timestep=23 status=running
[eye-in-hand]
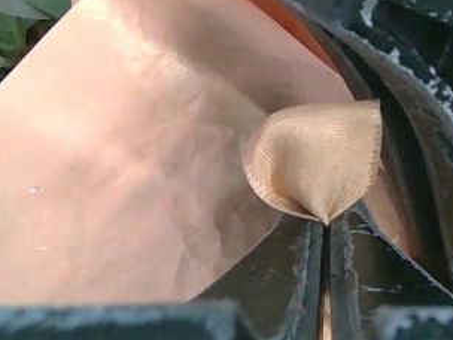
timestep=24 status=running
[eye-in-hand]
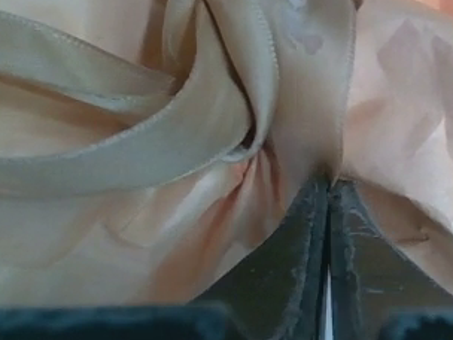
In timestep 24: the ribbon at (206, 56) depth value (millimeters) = 132
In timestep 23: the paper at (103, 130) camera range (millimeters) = 146
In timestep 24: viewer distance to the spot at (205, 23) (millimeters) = 134
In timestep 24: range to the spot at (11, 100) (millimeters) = 139
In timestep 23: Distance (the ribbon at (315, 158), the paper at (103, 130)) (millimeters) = 54
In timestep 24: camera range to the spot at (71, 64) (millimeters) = 132
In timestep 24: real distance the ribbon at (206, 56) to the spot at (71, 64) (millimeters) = 26
